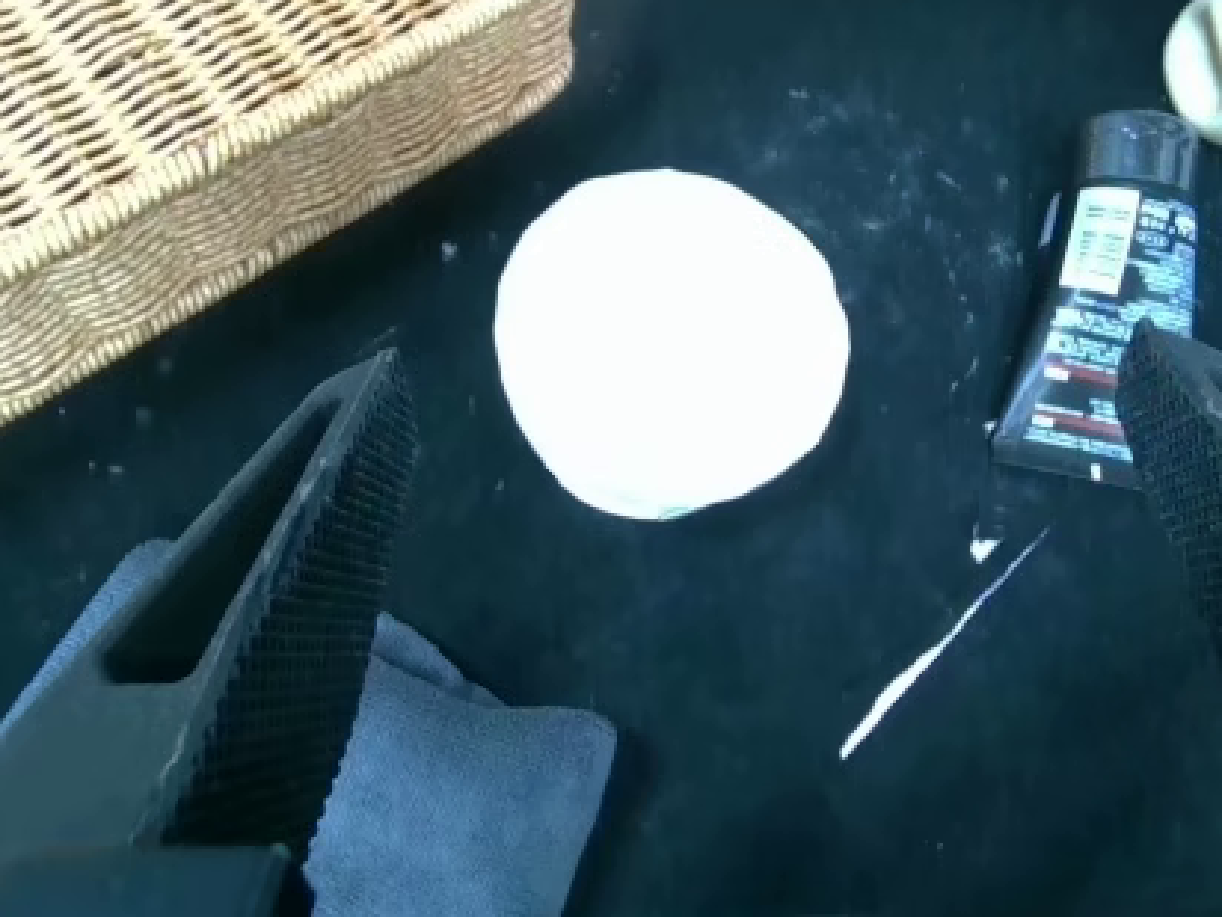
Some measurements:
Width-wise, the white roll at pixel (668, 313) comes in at 10 cm.
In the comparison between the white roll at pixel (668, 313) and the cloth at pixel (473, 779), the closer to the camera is the cloth.
